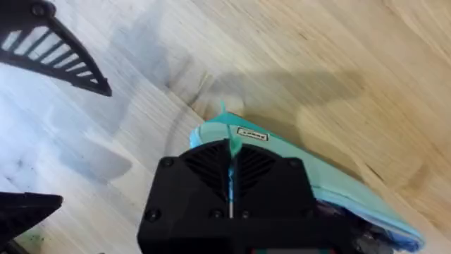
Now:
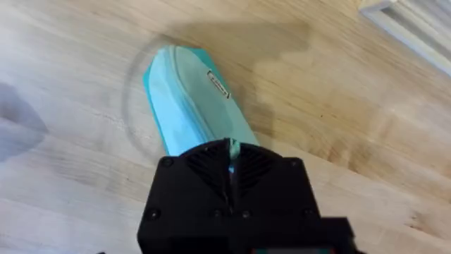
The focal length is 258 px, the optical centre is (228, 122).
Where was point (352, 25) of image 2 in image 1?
out of view
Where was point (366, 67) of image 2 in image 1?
out of view
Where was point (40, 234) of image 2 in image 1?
hidden
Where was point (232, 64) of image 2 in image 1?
[425, 142]
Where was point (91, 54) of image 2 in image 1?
[300, 91]
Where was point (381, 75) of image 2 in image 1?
out of view
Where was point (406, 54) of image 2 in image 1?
out of view
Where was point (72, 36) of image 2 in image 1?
[291, 71]
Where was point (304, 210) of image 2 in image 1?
on the gripper
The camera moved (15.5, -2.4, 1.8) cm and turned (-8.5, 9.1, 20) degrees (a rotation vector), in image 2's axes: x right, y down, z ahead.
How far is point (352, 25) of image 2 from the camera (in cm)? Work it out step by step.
Same point in image 1: out of view, so can't triangulate
Depth ≈ 30.8 cm
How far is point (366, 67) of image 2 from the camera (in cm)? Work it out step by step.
Same point in image 1: out of view, so can't triangulate
Depth ≈ 32.3 cm
